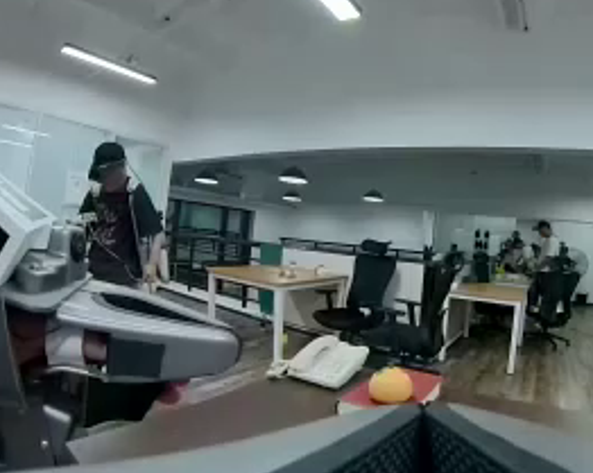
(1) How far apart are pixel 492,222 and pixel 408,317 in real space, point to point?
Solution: 287 cm
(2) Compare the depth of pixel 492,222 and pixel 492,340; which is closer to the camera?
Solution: Pixel 492,340
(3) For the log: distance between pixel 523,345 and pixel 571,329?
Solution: 142 cm
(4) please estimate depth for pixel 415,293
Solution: 303 cm
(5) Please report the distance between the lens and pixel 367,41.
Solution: 361 cm
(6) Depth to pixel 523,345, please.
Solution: 344 cm
